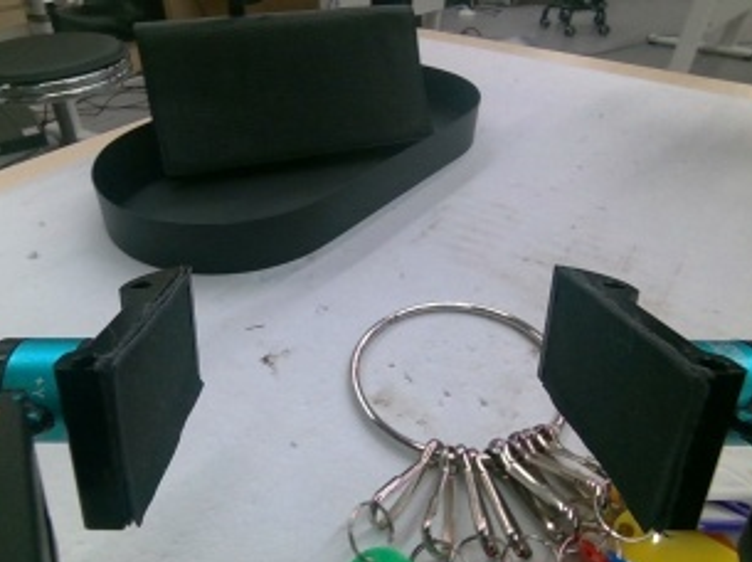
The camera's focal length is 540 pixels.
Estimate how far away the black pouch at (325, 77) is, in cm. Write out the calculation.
True span ~ 18.3 cm
Edge pixels: (152, 101), (421, 65)
Span in the image = sqrt((421 - 152)**2 + (101 - 65)**2) = 271 px
Distance = focal length * true span / span in the image = 540 * 18.3 / 271 = 36.5 cm
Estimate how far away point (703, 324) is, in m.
0.237
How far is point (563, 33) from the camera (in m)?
3.030
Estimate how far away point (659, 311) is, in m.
0.245
